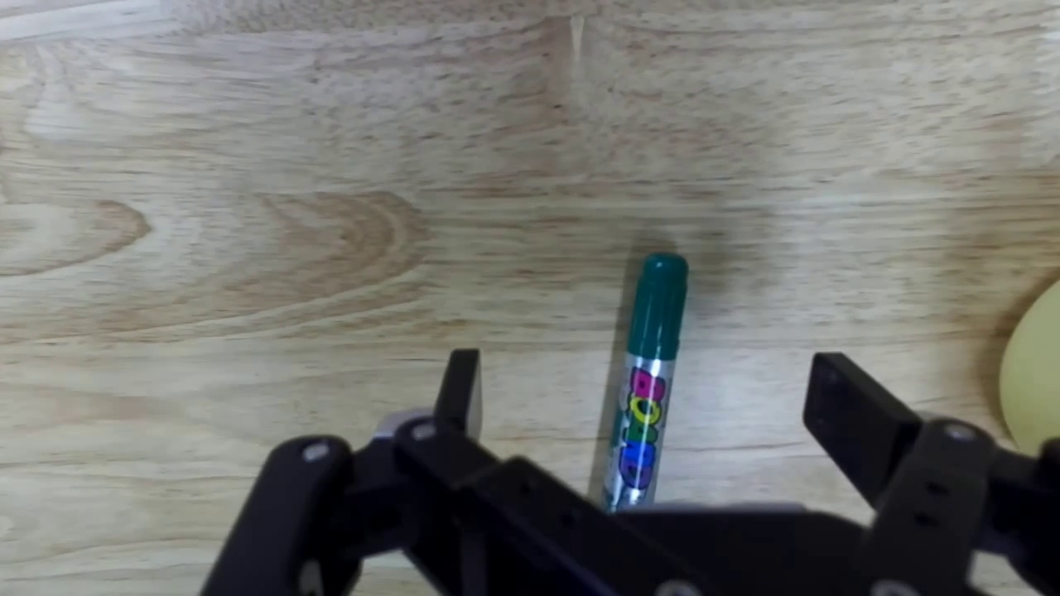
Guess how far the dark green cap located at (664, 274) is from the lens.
about 19.5 cm
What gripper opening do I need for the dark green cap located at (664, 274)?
about 1.6 cm
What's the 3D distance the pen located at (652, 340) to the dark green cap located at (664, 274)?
about 2.2 cm
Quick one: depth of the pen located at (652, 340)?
about 19.7 cm
